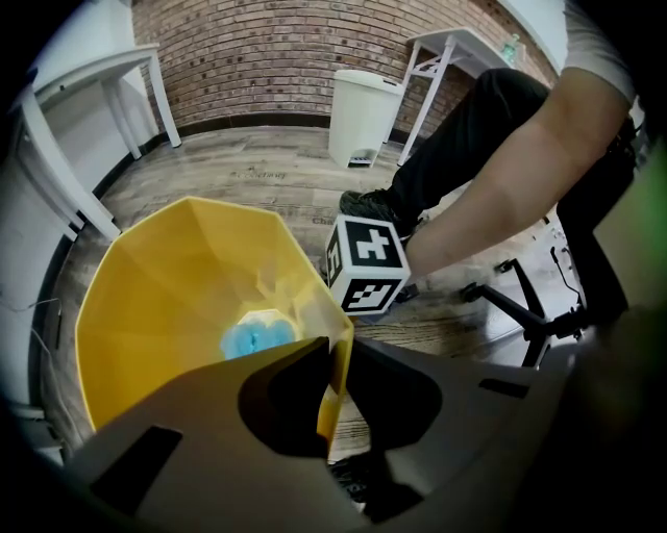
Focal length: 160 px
Please compute the straight-line distance between the surface at (x=447, y=274) and the surface at (x=431, y=225). (Unit: inches) Round it.
17
how far away is the surface at (x=429, y=265) from the camera in this shot
(Unit: inches) Round it.
7
I'd like the distance from the camera to the surface at (x=447, y=274). (Unit: inches) Round it.
19
How do the surface at (x=383, y=306) and the surface at (x=226, y=198) compare, which is closer to the camera?
surface at (x=383, y=306)
Need depth of the surface at (x=341, y=224) from the camera. (Unit: inches) Round it.
6
How far does the surface at (x=376, y=350) lie from the point of view of this shot (inches)? Round it.
3
how far between the surface at (x=429, y=265) and the surface at (x=341, y=224)
(Unit: inches) Round it.
5
If you measured straight from the surface at (x=376, y=350) to the surface at (x=226, y=198) with a ruler, what would you get (inches)? Round it.
26
